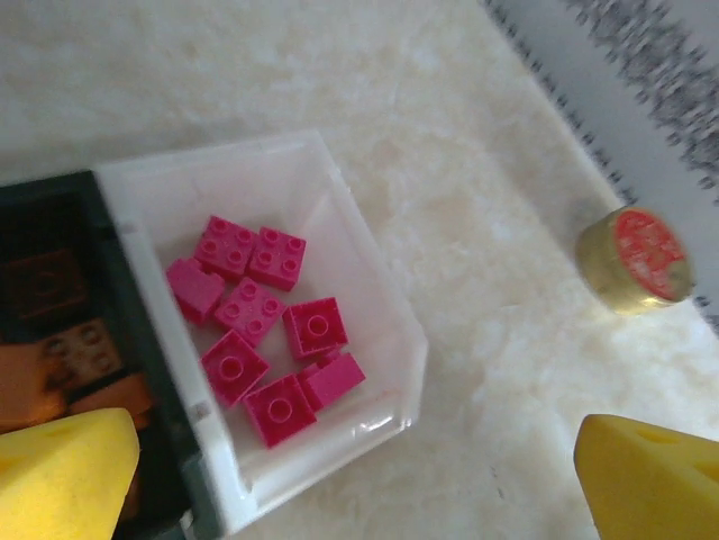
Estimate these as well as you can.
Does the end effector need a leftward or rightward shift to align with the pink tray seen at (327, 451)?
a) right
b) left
b
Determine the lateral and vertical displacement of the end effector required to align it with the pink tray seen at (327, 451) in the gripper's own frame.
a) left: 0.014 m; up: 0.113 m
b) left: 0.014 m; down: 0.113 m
b
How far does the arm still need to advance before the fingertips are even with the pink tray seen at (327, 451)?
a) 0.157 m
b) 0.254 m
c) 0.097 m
c
